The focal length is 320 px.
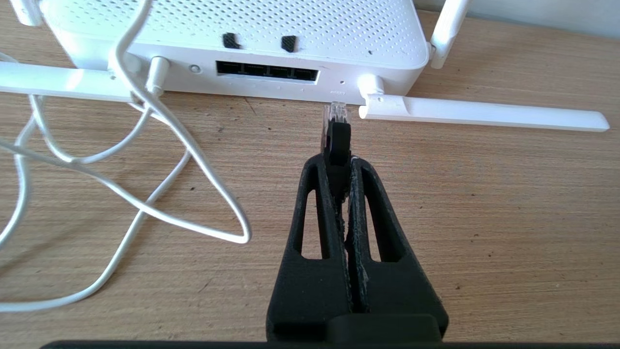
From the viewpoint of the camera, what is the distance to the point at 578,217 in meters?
0.19

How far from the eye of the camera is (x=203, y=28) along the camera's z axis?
0.16 m

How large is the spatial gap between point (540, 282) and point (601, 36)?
0.28m

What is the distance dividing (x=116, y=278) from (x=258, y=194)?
7.1cm

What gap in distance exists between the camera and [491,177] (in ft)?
0.63

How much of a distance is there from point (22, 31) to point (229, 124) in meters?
0.14

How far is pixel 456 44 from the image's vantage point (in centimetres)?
25.0

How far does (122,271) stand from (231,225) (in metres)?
0.05

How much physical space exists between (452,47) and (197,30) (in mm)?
193

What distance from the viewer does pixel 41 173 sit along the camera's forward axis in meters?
0.15

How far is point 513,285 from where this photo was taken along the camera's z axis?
15.9cm

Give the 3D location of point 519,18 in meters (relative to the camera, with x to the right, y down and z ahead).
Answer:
(0.197, -0.151, 0.293)

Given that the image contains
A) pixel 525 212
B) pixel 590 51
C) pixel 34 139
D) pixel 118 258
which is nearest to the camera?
pixel 118 258

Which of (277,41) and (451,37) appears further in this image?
(451,37)

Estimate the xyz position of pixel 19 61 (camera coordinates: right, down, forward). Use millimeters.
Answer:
(-161, -66, 174)

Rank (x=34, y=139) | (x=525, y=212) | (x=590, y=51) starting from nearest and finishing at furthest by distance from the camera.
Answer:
(x=34, y=139)
(x=525, y=212)
(x=590, y=51)

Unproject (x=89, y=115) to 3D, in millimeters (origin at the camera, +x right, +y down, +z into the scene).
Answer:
(-119, -34, 168)

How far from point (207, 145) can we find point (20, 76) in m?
0.09

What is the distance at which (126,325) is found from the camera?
124mm

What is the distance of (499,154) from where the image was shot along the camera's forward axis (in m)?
0.20

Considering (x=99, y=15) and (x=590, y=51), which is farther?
(x=590, y=51)

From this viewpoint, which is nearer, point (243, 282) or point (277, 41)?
point (243, 282)

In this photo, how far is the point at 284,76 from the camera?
18.2cm
